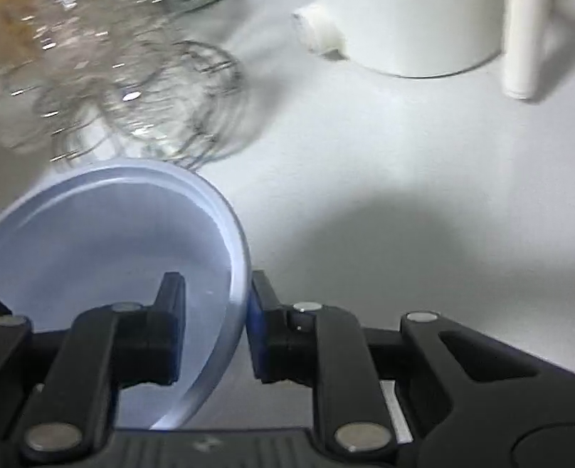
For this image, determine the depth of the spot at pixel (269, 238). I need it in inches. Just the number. 13.2
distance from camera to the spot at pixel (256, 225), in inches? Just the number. 13.4
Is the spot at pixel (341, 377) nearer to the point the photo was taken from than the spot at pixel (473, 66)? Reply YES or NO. YES.
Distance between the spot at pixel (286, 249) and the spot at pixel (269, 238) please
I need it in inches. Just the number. 0.6
